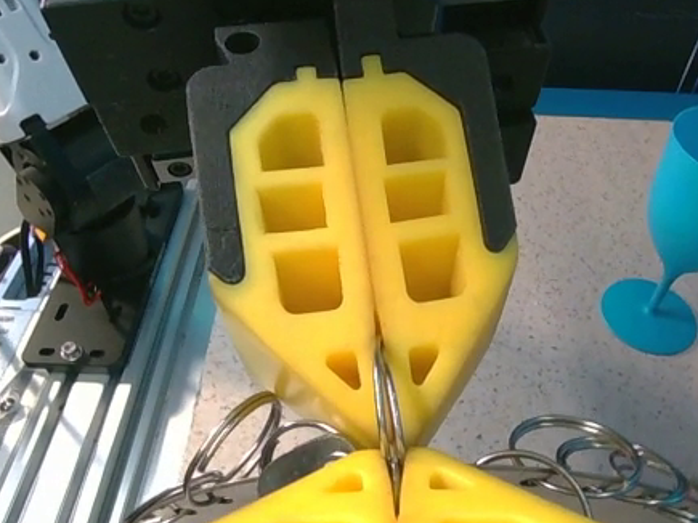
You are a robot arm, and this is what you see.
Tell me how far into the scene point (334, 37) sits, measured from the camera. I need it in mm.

Roughly 115 mm from the viewpoint.

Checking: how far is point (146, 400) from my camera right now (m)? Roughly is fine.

Point (146, 400) sits about 0.44 m away.

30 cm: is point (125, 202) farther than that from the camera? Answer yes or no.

Yes.

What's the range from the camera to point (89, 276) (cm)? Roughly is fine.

I'd say 47 cm.

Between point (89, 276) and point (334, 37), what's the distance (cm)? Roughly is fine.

~40 cm

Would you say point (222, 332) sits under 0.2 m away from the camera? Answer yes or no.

No.

